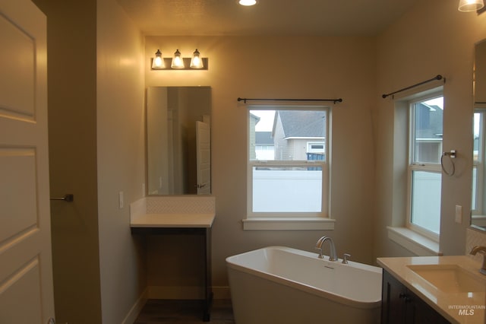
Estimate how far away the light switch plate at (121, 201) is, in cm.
235.7
